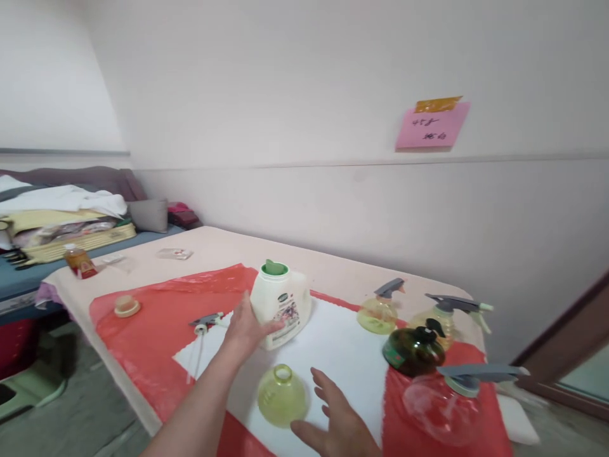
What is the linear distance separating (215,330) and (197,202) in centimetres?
113.0

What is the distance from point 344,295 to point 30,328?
1.17 metres

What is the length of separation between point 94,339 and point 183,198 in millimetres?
1149

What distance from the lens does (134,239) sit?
948 millimetres

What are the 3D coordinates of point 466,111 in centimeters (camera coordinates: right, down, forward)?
(40.7, -41.4, 67.4)

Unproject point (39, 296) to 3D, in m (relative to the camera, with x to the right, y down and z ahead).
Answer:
(-1.089, 0.381, 0.573)

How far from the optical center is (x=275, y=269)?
37.3cm

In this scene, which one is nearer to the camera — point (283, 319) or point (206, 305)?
point (283, 319)

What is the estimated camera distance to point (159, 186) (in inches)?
49.49

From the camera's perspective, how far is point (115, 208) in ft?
2.90

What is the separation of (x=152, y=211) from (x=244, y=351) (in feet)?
3.87

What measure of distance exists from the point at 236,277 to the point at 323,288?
300 millimetres

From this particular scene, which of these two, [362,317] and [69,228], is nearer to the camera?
[362,317]

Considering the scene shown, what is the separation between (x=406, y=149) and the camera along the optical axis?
29.78 inches

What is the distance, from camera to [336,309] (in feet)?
1.97

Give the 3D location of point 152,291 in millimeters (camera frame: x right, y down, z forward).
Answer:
(-482, 271, 539)

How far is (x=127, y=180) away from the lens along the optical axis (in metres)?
1.22

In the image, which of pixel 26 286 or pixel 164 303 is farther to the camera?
pixel 26 286

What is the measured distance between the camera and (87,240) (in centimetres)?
72.6

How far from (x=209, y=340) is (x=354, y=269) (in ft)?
1.90

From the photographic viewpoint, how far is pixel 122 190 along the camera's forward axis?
1234mm
